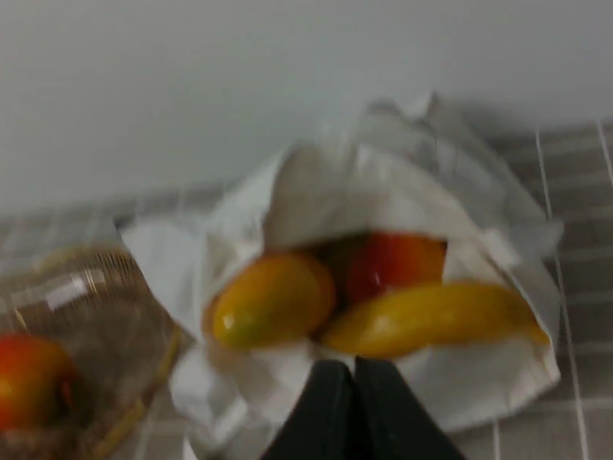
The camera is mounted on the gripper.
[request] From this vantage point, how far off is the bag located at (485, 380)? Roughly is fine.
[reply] 0.42 m
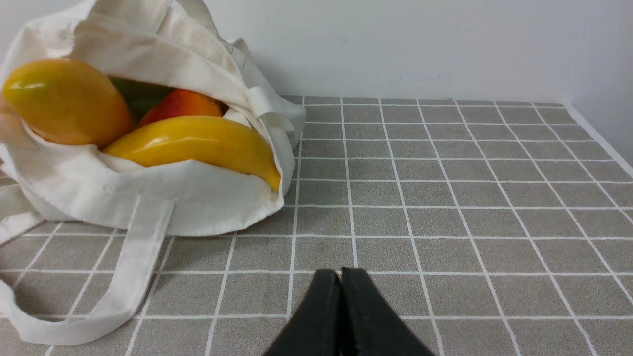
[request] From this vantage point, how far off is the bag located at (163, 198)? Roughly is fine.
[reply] 0.33 m
